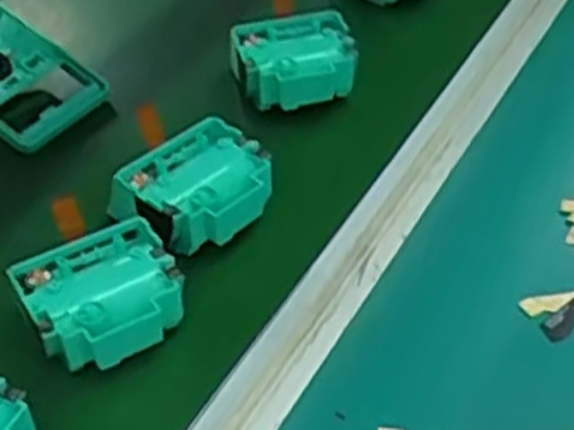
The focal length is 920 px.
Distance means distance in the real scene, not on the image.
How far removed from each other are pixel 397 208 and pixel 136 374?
0.182 m

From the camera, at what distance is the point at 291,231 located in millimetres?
616

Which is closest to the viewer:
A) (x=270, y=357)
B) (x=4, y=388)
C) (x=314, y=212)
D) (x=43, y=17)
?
(x=4, y=388)

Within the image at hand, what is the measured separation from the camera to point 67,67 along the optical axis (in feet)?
2.056

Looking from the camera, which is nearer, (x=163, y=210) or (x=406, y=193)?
(x=163, y=210)

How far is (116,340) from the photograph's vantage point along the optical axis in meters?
0.434

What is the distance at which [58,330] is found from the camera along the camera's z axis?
42.8cm

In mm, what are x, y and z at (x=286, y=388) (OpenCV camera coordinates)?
(0, 84, 441)

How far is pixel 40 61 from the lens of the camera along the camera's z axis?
63.1 centimetres

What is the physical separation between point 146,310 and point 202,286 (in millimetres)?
63

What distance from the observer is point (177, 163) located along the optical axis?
1.706 ft

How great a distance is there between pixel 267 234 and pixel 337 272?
111 mm

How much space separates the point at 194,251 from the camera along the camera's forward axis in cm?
50.3

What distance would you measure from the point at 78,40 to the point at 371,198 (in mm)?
405

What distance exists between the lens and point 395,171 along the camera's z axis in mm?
551

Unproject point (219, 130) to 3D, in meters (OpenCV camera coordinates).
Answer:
(-0.038, -0.048, 0.531)

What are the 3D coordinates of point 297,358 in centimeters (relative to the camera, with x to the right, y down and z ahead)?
(0.5, 7.1, 45.4)

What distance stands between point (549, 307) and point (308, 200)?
0.646 feet

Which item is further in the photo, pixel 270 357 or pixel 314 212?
pixel 314 212

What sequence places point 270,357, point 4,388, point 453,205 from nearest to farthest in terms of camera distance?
point 4,388, point 270,357, point 453,205

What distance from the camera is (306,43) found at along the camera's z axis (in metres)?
0.596

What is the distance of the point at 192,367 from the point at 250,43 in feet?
0.730

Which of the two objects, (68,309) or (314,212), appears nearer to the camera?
(68,309)
